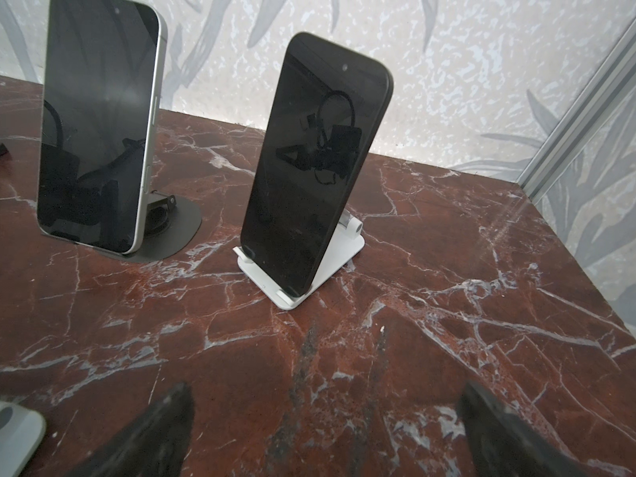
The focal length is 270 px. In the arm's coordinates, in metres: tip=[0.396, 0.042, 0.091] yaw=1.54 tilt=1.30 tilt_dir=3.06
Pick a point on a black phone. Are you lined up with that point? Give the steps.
Black phone: at (314, 165)
Going straight down, the gripper lands at: (296, 453)
Gap right in the picture ≈ -0.006 m, ignoring height (the point only appears right of the landing spot because of the viewpoint)
Gap up in the picture ≈ 0.114 m
Picture right, in the arm's axes = (cos(yaw), sin(yaw)) = (cos(1.54), sin(1.54)) = (0.031, 1.000)
Picture up, in the arm's axes = (-sin(yaw), cos(yaw)) = (-1.000, 0.031)
Move = gap right * picture right + gap up * picture up = -0.006 * (0.031, 1.000) + 0.114 * (-1.000, 0.031) = (-0.114, -0.002) m
New position = tip + move = (0.396, 0.042) + (-0.114, -0.002) = (0.282, 0.040) m
Distance to move = sqrt((-0.114)^2 + (-0.002)^2) = 0.114 m
Lined up (within 0.02 m)? 0.114 >= 0.02, so no
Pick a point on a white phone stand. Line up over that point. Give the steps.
White phone stand: at (336, 255)
Going straight down, the gripper lands at: (296, 453)
Gap right in the picture ≈ 0.027 m
Gap up in the picture ≈ 0.134 m
Picture right, in the arm's axes = (cos(yaw), sin(yaw)) = (cos(1.54), sin(1.54)) = (0.031, 1.000)
Picture up, in the arm's axes = (-sin(yaw), cos(yaw)) = (-1.000, 0.031)
Move = gap right * picture right + gap up * picture up = 0.027 * (0.031, 1.000) + 0.134 * (-1.000, 0.031) = (-0.133, 0.031) m
New position = tip + move = (0.396, 0.042) + (-0.133, 0.031) = (0.263, 0.073) m
Distance to move = sqrt((-0.133)^2 + 0.031^2) = 0.137 m
Lined up to begin with (within 0.02 m)? 0.137 >= 0.02, so no
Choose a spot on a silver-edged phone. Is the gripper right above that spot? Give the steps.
Silver-edged phone: at (95, 123)
Going straight down, the gripper lands at: (296, 453)
Gap right in the picture ≈ -0.145 m
Gap up in the picture ≈ 0.140 m
Picture right, in the arm's axes = (cos(yaw), sin(yaw)) = (cos(1.54), sin(1.54)) = (0.031, 1.000)
Picture up, in the arm's axes = (-sin(yaw), cos(yaw)) = (-1.000, 0.031)
Move = gap right * picture right + gap up * picture up = -0.145 * (0.031, 1.000) + 0.140 * (-1.000, 0.031) = (-0.144, -0.141) m
New position = tip + move = (0.396, 0.042) + (-0.144, -0.141) = (0.252, -0.099) m
Distance to move = sqrt((-0.144)^2 + (-0.141)^2) = 0.202 m
Lined up (within 0.02 m)? 0.202 >= 0.02, so no
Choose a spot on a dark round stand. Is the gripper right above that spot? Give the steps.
Dark round stand: at (182, 227)
Going straight down, the gripper lands at: (296, 453)
Gap right in the picture ≈ -0.114 m
Gap up in the picture ≈ 0.155 m
Picture right, in the arm's axes = (cos(yaw), sin(yaw)) = (cos(1.54), sin(1.54)) = (0.031, 1.000)
Picture up, in the arm's axes = (-sin(yaw), cos(yaw)) = (-1.000, 0.031)
Move = gap right * picture right + gap up * picture up = -0.114 * (0.031, 1.000) + 0.155 * (-1.000, 0.031) = (-0.159, -0.109) m
New position = tip + move = (0.396, 0.042) + (-0.159, -0.109) = (0.237, -0.067) m
Distance to move = sqrt((-0.159)^2 + (-0.109)^2) = 0.193 m
Lined up (within 0.02 m)? 0.193 >= 0.02, so no
